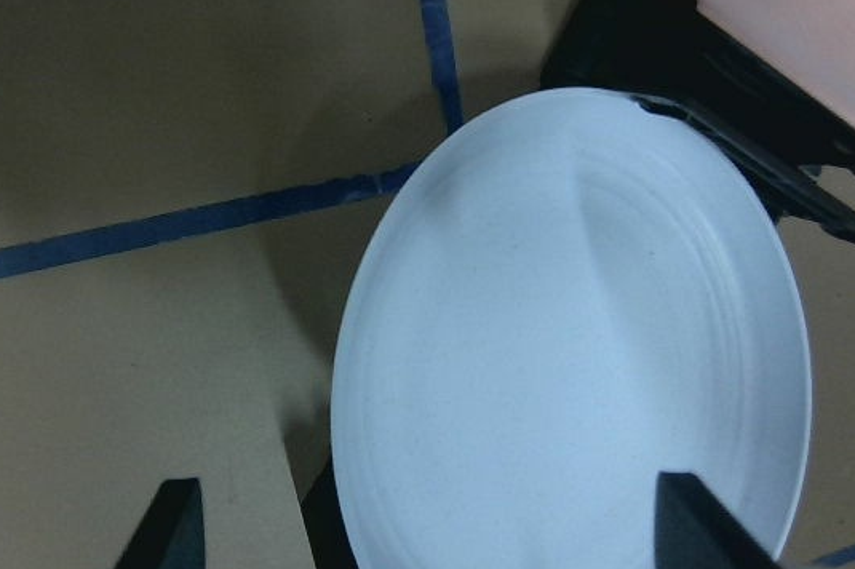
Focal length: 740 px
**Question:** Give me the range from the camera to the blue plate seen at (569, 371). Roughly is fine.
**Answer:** 27 cm

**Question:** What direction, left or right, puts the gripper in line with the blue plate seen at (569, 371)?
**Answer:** right

